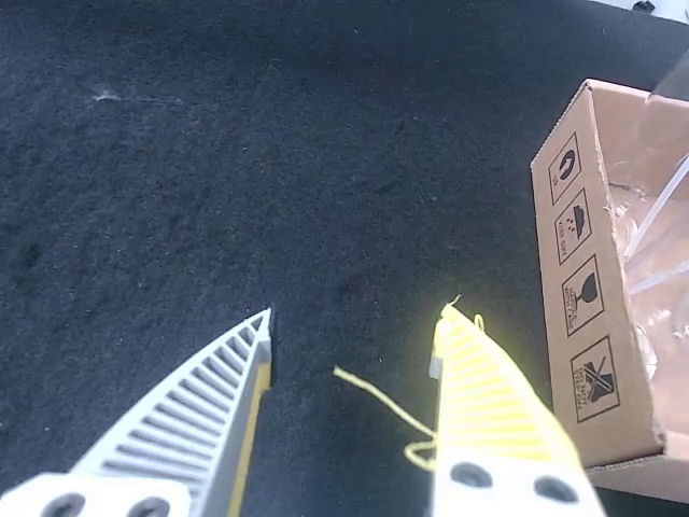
point [286, 481] depth	16cm
depth at point [595, 354]	16cm
point [655, 102] depth estimate	19cm
